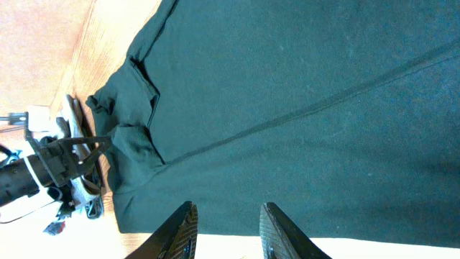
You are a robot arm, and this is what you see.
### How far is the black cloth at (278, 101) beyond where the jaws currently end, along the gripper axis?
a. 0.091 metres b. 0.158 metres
b

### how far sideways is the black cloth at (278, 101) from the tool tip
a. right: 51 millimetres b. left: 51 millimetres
a

